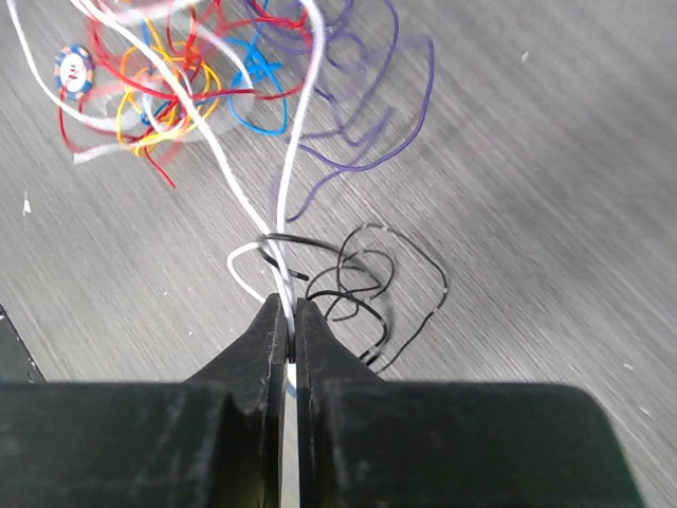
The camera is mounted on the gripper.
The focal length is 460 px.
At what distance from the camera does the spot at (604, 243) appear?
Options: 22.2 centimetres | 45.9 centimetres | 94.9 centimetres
22.2 centimetres
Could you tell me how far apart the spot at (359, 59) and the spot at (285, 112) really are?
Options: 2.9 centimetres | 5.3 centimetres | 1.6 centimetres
5.3 centimetres
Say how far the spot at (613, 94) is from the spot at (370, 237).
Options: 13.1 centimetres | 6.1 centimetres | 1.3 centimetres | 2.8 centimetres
13.1 centimetres
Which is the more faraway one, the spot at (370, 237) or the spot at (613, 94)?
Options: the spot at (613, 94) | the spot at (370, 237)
the spot at (370, 237)
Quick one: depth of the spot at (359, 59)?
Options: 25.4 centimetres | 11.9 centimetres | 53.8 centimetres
25.4 centimetres
